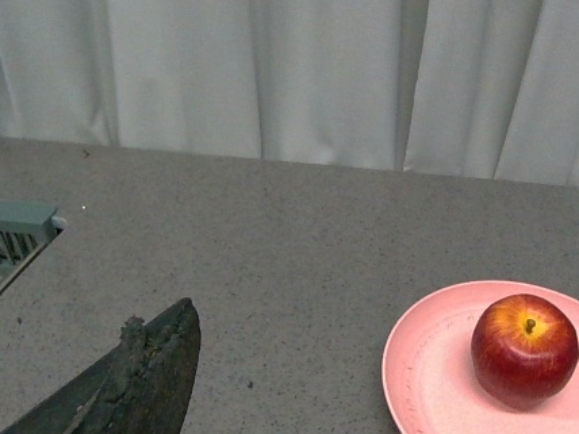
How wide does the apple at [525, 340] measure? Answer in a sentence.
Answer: To grasp the apple at [525, 340], the gripper must open about 7.7 centimetres.
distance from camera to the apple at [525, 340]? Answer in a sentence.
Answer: From the look of it, the apple at [525, 340] is 39.5 centimetres from the camera.
